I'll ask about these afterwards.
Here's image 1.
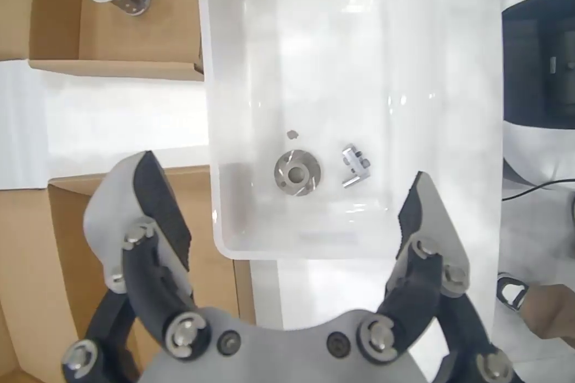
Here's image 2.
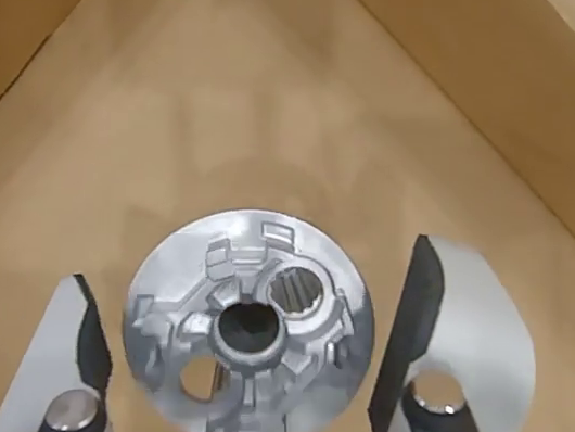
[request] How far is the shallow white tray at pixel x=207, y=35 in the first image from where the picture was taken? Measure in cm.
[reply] Depth: 22.7 cm.
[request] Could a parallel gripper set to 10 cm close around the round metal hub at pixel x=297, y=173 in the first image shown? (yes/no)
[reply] Yes.
